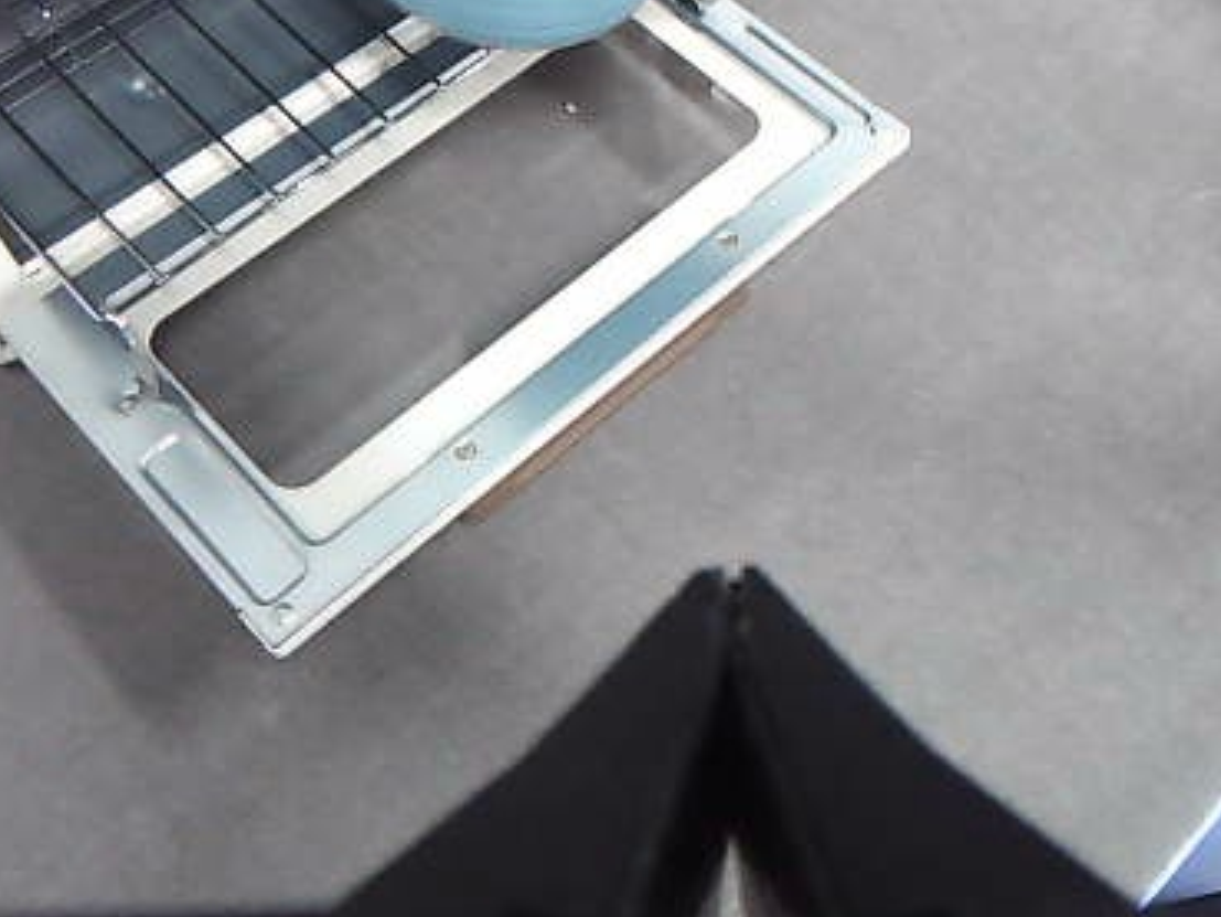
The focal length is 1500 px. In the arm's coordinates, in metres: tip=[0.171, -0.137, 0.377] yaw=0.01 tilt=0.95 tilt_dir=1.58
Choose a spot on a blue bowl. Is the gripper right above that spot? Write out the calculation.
Blue bowl: pixel (511, 11)
Where the gripper would land: below the image
Gap right in the image ≈ -0.070 m
Gap up in the image ≈ 0.305 m
Image right, in the arm's axes = (cos(yaw), sin(yaw)) = (cos(0.01), sin(0.01)) = (1.000, 0.010)
Image up, in the arm's axes = (-sin(yaw), cos(yaw)) = (-0.010, 1.000)
Move = gap right × image right + gap up × image up = -0.070 × (1.000, 0.010) + 0.305 × (-0.010, 1.000) = (-0.073, 0.304) m
Target = tip + move = (0.171, -0.137) + (-0.073, 0.304) = (0.098, 0.167) m
Distance to move = √((-0.073)² + 0.304²) = 0.313 m
Lined up (within 0.02 m)? 0.313 ≥ 0.02, so no
